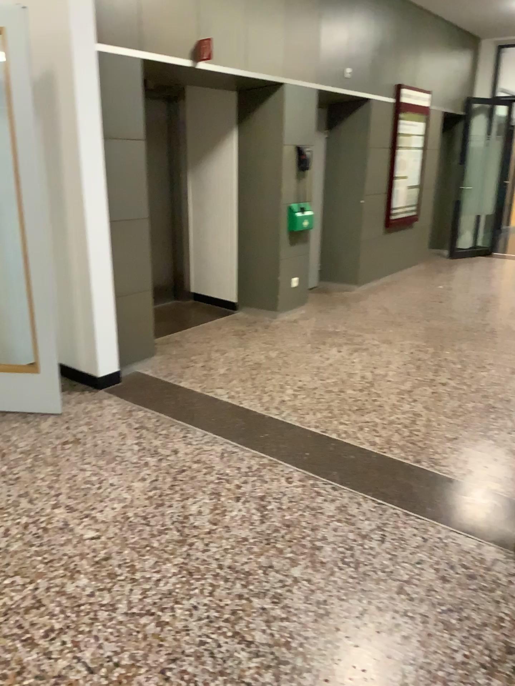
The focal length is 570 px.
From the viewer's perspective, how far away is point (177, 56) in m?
3.78

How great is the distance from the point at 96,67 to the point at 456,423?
2951 mm

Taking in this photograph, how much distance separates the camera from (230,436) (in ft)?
10.5

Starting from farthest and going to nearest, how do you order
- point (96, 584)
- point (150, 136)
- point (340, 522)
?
1. point (150, 136)
2. point (340, 522)
3. point (96, 584)

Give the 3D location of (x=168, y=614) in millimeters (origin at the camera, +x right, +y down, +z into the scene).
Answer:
(-298, 950, 1950)

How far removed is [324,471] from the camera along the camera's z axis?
9.36 feet

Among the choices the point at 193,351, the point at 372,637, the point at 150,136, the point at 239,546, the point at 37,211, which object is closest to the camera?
the point at 372,637

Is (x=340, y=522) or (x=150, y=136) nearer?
(x=340, y=522)

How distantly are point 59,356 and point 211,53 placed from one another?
2.41 m

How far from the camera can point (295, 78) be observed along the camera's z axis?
4.78 metres

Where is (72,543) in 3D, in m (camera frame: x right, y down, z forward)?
(-0.74, 0.84, 2.29)

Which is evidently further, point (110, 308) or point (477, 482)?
point (110, 308)

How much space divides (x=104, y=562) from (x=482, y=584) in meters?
1.42

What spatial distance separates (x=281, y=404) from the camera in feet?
11.8

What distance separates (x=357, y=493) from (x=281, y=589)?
736mm

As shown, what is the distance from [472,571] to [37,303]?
2921mm

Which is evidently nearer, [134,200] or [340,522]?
[340,522]

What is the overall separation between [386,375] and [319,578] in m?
2.19

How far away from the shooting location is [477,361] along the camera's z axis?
4422 millimetres

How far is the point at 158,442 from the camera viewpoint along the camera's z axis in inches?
122

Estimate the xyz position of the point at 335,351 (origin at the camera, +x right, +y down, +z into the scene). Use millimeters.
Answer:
(632, 125, 4574)

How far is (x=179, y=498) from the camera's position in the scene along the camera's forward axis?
8.54ft

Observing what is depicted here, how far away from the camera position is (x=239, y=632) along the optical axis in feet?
6.17
